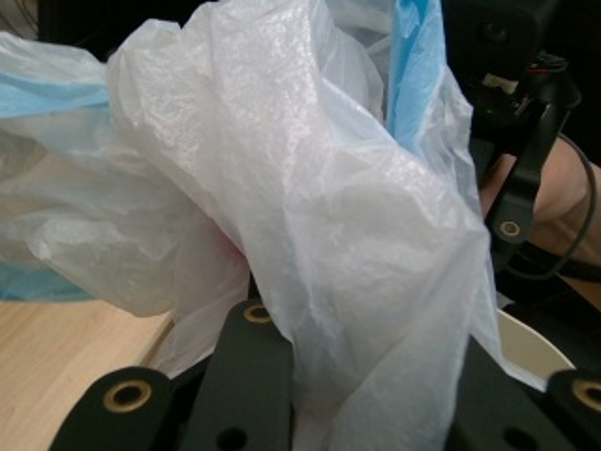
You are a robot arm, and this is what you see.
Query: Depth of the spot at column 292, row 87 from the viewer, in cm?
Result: 7.9 centimetres
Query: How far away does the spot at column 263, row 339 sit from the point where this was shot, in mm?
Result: 71 millimetres
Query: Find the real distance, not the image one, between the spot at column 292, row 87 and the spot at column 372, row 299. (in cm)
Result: 4.3 centimetres
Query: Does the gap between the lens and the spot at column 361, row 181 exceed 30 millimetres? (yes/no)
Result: yes
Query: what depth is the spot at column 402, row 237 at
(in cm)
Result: 7.1 centimetres
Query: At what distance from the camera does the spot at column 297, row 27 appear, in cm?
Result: 8.4 centimetres
